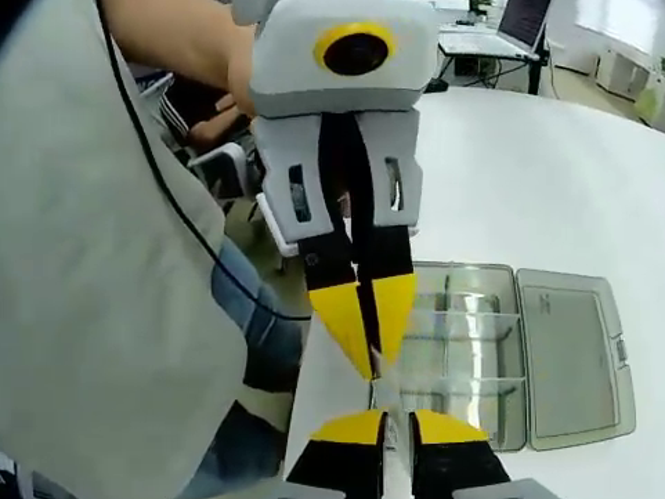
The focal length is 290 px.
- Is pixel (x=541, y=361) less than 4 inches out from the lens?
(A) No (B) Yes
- (A)
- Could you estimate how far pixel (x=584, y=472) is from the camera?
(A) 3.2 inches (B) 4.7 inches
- (B)
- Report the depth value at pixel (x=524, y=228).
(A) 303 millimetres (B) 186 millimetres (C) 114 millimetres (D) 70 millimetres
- (A)
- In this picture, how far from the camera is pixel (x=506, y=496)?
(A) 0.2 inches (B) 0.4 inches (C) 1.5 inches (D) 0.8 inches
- (C)
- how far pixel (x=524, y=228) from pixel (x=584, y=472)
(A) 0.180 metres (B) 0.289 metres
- (B)
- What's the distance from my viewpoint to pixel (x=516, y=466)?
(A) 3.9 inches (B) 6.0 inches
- (B)
